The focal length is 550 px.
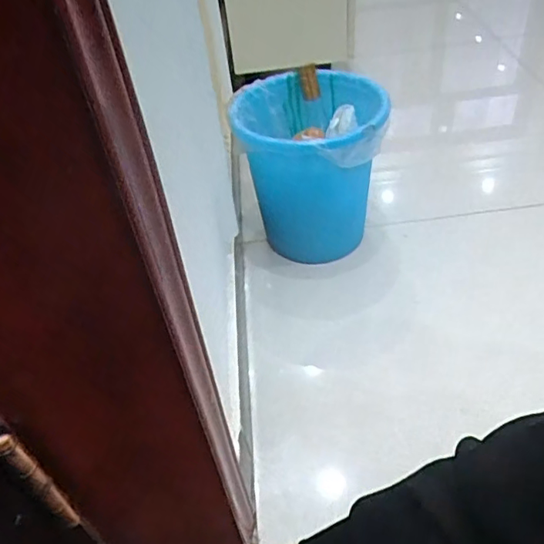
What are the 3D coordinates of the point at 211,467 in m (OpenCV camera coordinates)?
(-0.053, 0.171, 0.485)

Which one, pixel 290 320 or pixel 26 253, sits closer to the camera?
pixel 26 253

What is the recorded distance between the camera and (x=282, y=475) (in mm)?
739

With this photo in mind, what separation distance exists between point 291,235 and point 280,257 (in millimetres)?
61

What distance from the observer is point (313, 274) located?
3.186 feet

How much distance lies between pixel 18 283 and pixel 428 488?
267 mm

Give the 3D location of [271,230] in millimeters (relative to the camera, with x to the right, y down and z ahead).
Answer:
(-1, -73, 971)

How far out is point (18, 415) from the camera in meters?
0.425

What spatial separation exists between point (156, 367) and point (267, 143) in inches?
19.60

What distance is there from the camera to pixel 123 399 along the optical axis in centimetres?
41.4

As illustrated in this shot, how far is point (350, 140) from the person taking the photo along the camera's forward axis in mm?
812

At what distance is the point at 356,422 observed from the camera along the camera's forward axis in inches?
30.75

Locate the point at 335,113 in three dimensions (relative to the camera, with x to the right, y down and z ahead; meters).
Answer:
(0.112, -0.280, 0.977)

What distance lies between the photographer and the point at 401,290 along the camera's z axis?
0.956 metres

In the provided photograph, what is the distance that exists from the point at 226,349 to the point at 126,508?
0.252 metres

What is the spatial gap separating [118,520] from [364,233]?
25.04 inches

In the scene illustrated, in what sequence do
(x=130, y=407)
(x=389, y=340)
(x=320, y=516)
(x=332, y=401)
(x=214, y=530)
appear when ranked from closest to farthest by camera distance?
1. (x=130, y=407)
2. (x=214, y=530)
3. (x=320, y=516)
4. (x=332, y=401)
5. (x=389, y=340)

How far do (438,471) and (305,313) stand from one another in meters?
0.612

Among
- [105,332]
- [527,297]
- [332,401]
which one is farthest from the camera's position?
[527,297]

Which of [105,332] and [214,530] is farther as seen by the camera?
[214,530]

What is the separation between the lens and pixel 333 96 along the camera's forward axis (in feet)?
3.112

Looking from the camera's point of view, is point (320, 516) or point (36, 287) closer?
point (36, 287)

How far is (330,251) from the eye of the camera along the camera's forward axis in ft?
3.214
